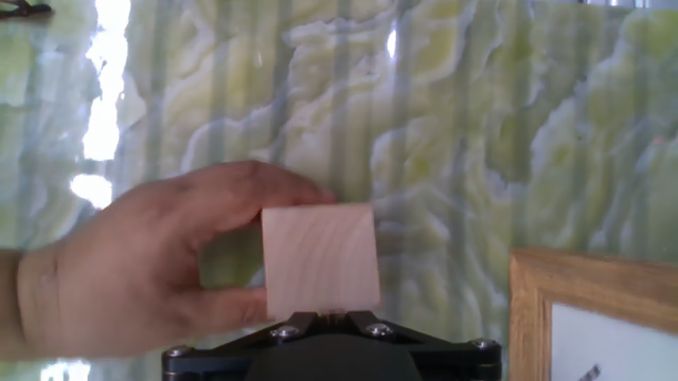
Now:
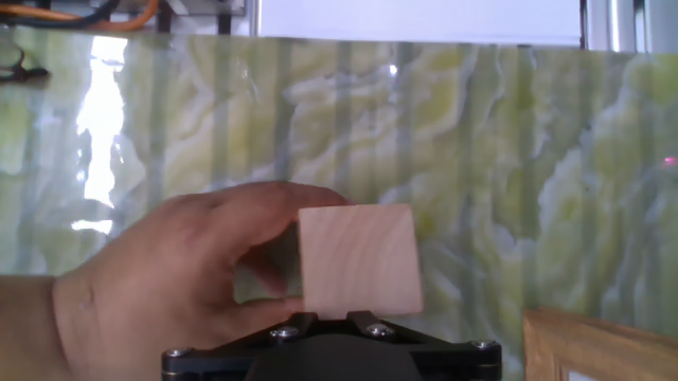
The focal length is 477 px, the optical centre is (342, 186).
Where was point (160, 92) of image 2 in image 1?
[162, 31]
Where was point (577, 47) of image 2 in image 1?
[575, 1]
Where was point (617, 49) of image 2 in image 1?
[615, 3]
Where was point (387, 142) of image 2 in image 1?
[384, 86]
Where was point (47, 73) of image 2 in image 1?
[50, 10]
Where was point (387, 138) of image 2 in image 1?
[384, 82]
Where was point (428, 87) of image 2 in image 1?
[426, 33]
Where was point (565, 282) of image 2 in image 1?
[554, 227]
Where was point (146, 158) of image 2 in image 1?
[147, 94]
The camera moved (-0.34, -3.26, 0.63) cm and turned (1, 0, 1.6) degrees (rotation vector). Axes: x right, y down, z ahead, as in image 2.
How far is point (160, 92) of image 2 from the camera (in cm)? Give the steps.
Match in image 1: (162, 31)
Lens distortion: small
Corrected for the turn = (162, 31) rotated by (-1, 0, -1.6) degrees = (159, 45)
Shift in y = 45 − 92 = -47 px
Pixels from centre = 45 − 186 = -141 px
Depth = (focal length × move down − pixels from centre × move ahead) / shift = (477 × (-3.26) − (-141) × 0.63) / (-47) = (-1555.02 − (-88.83)) / (-47) = -1466.19 / (-47) = 31.2 cm
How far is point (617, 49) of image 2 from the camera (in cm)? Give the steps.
Match in image 1: (615, 3)
Lens distortion: small
Corrected for the turn = (615, 3) rotated by (-1, 0, -1.6) degrees = (608, 5)
Shift in y = 5 − 49 = -44 px
Pixels from centre = 5 − 186 = -181 px
Depth = (focal length × move down − pixels from centre × move ahead) / shift = (477 × (-3.26) − (-181) × 0.63) / (-44) = (-1555.02 − (-114.03)) / (-44) = -1440.99 / (-44) = 32.7 cm
